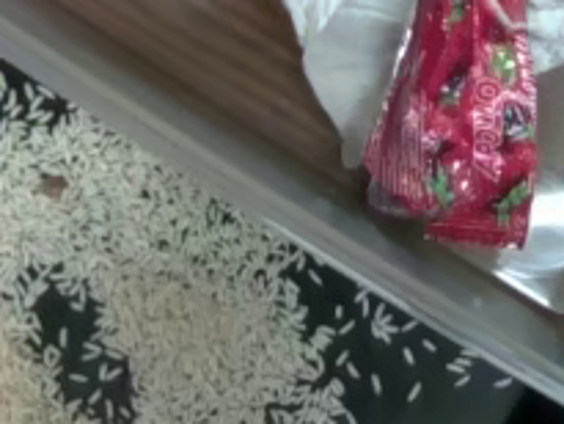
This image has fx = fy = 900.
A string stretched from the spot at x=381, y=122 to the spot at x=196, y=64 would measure 8.0 cm.
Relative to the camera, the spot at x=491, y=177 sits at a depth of 26.6 cm.
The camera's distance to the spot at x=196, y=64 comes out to 32.5 cm.
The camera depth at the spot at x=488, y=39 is 25.3 cm.
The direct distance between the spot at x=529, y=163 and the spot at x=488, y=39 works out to 4.0 cm.
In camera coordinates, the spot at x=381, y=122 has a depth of 28.0 cm.
